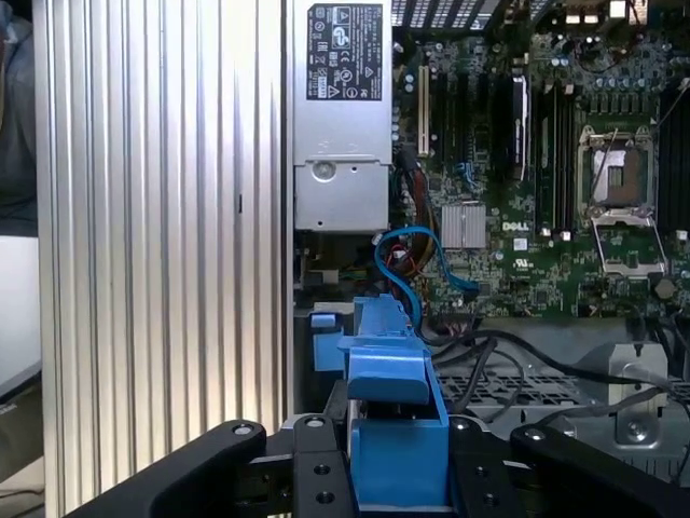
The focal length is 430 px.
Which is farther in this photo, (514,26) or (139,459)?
(139,459)

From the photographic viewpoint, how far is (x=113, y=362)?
1.503 feet

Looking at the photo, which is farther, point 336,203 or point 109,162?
point 109,162

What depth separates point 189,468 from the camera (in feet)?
0.31

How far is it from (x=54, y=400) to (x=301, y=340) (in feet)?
1.10

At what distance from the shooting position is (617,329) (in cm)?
44.5

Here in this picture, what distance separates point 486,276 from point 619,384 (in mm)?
147

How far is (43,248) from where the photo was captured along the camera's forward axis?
0.46 m

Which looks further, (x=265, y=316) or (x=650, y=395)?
(x=265, y=316)

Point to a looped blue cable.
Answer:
(409, 231)

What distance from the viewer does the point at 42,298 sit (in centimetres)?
45.9

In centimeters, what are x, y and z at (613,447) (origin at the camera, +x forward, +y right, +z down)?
(35.8, 22.9, 15.5)

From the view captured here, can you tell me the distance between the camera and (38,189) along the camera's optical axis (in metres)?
0.45

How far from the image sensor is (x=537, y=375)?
443 mm

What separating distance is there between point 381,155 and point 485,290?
21.6cm

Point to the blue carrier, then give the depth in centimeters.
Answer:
[394,414], 11.6 centimeters

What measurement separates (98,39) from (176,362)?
35.2cm

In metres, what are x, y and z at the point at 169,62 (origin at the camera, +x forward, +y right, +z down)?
(0.447, -0.184, -0.214)

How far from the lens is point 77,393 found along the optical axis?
1.511ft
